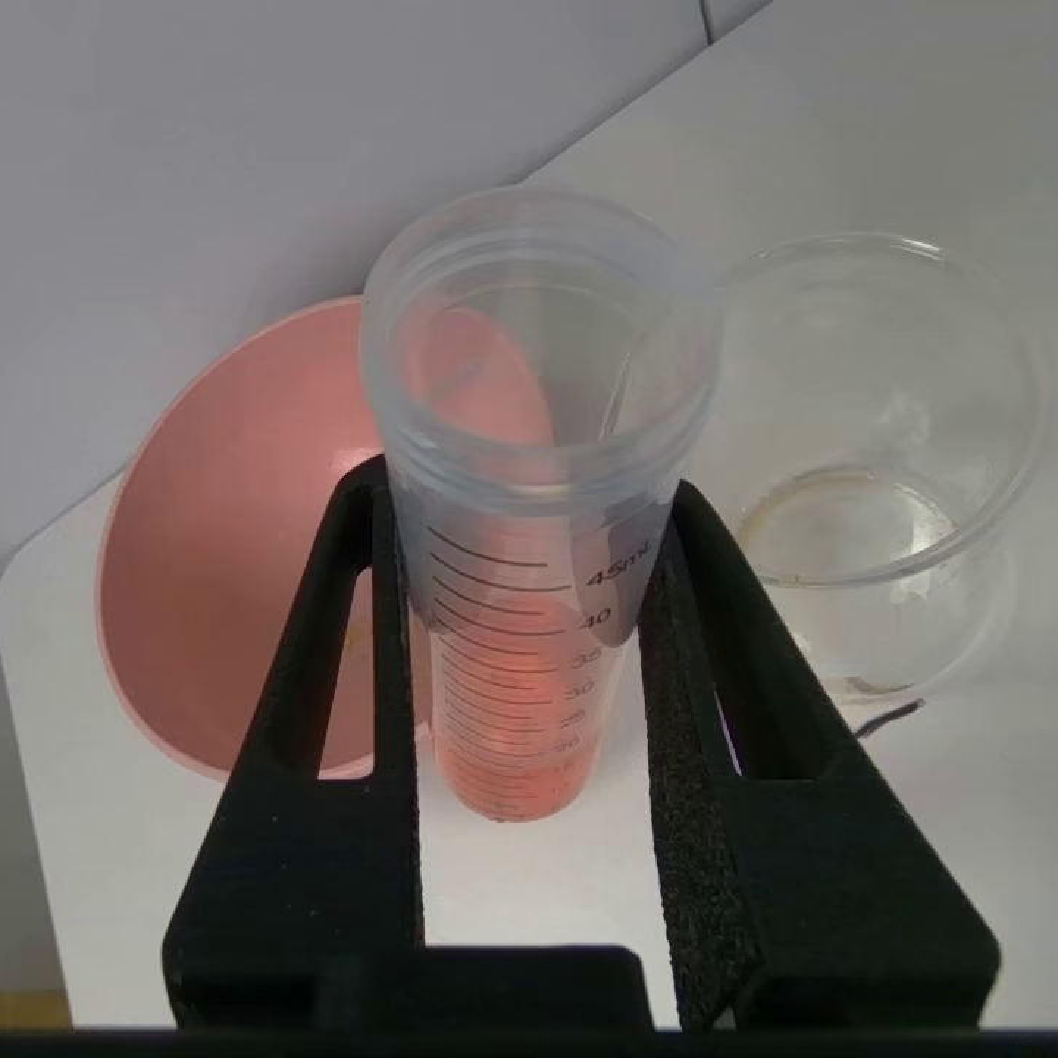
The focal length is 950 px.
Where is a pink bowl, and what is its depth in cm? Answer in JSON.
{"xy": [263, 431], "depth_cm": 32.2}
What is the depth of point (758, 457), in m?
0.30
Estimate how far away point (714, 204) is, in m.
0.34
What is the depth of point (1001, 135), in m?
0.31
